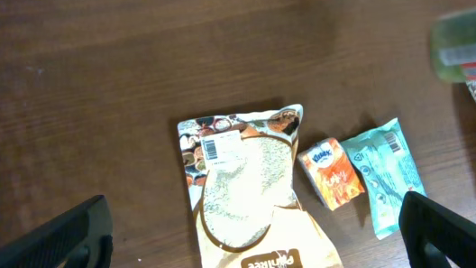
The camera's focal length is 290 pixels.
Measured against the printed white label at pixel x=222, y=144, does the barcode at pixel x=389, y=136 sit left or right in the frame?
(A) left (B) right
(B)
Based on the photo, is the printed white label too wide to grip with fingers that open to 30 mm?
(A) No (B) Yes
(B)
